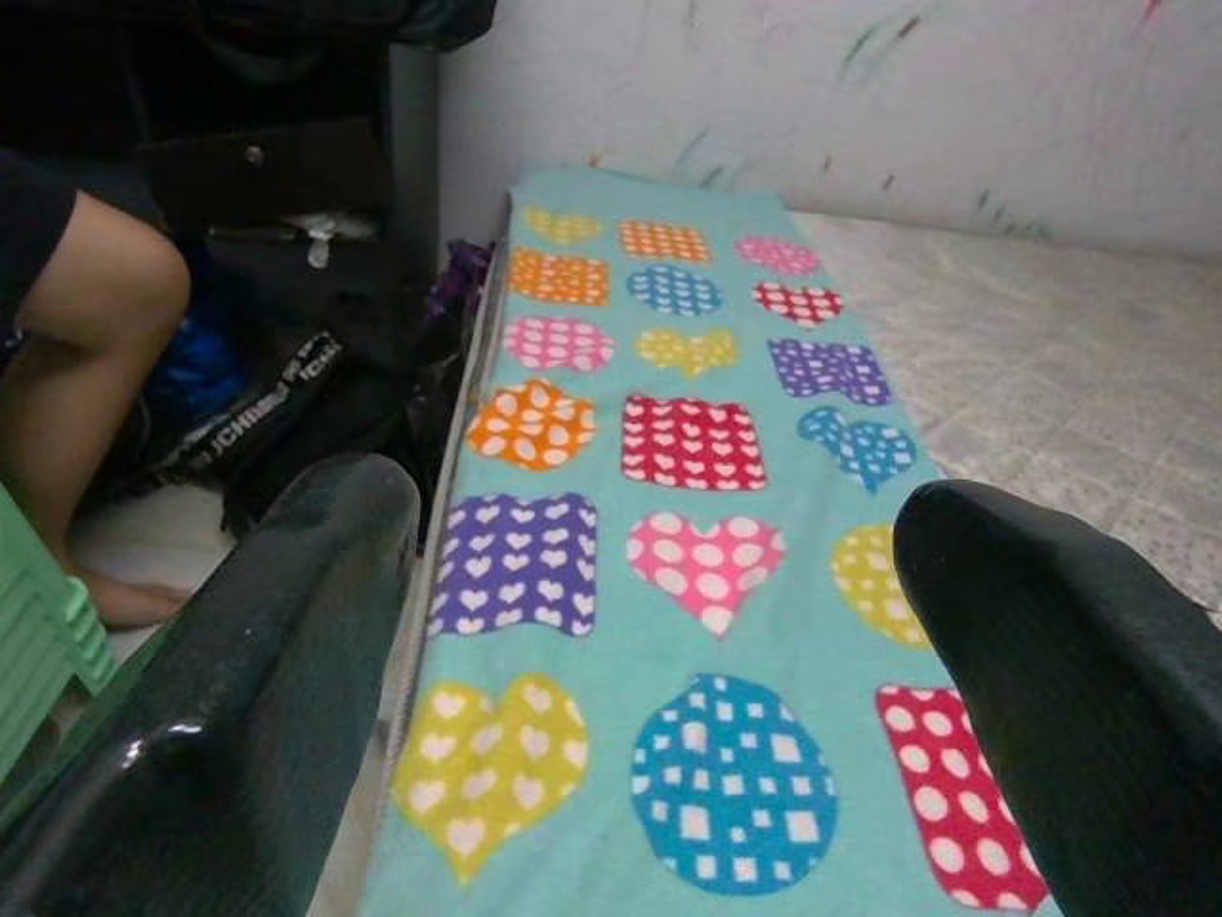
1. Can you estimate how wide the yellow heart located at x=482, y=774 actually is in centimeters?
It measures about 11.7 cm.
